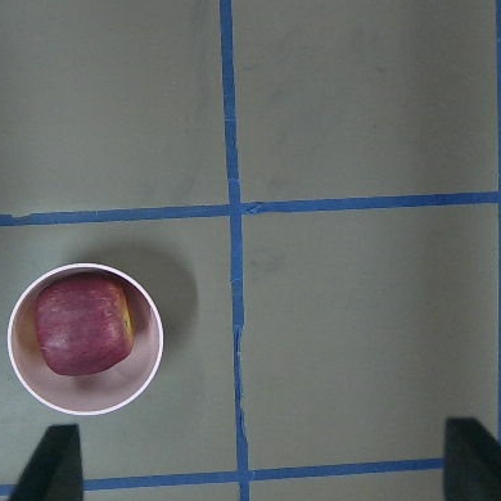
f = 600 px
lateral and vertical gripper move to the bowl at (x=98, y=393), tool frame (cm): 10.9 left and 11.5 down
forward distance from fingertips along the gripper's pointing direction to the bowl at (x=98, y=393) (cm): 31.1
